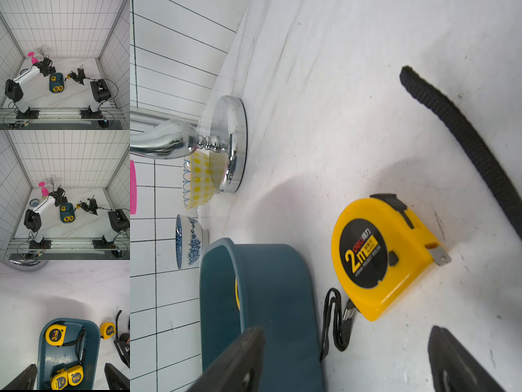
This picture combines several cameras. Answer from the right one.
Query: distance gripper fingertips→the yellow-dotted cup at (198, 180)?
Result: Distance is 43.3 cm.
